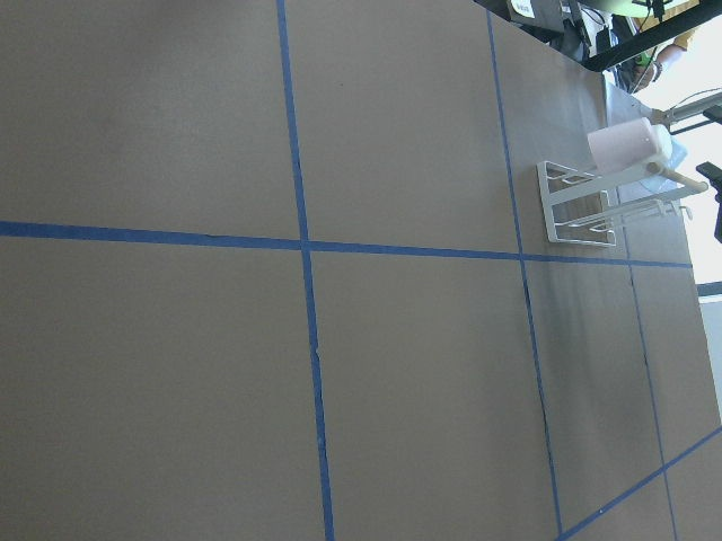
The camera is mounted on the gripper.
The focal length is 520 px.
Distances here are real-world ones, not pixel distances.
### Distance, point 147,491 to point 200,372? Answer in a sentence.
It comes to 9.3cm.

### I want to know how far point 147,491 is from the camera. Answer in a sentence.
It's 37.9cm away.

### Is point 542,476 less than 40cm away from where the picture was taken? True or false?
false

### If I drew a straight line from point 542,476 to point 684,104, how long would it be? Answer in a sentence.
It comes to 108.2cm.

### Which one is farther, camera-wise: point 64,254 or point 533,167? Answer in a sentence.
Point 533,167 is more distant.

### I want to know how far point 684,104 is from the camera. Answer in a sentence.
Its depth is about 131.3cm.

